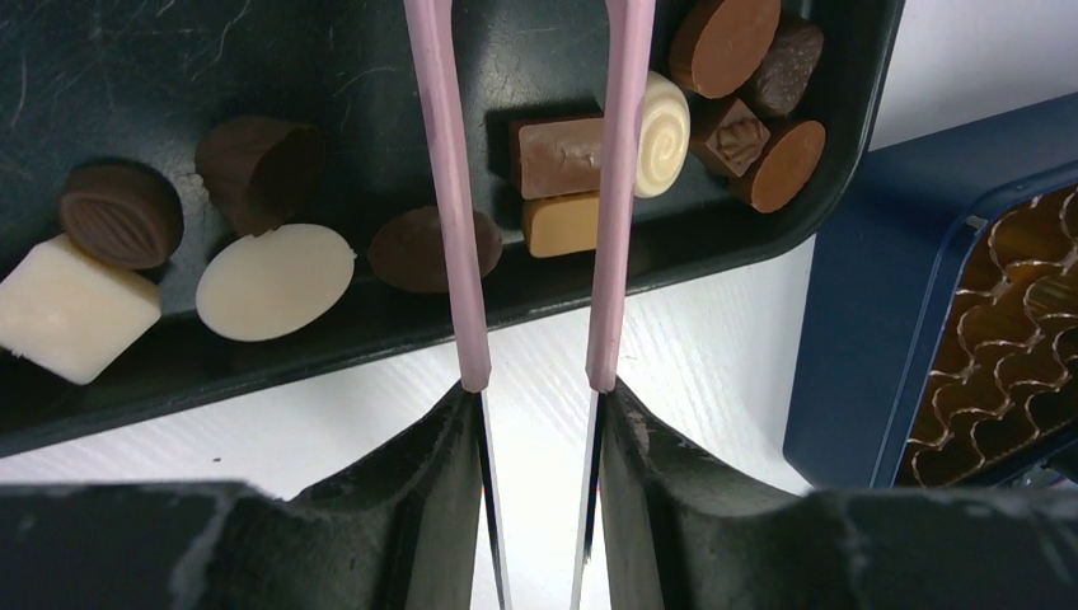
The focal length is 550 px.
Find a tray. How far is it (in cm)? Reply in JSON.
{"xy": [941, 183], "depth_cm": 19.3}
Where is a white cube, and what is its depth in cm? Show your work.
Location: (80, 305)
Edges: (44, 366), (99, 264)
Apparent span = √((99 - 44)² + (366 - 264)²) = 116 px
Actual span ≈ 2.8 cm
Depth = focal length · actual span / apparent span = 550 · 2.8 / 116 = 13.3 cm
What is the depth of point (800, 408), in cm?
27.9
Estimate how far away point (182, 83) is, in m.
0.13
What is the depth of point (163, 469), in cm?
16.9
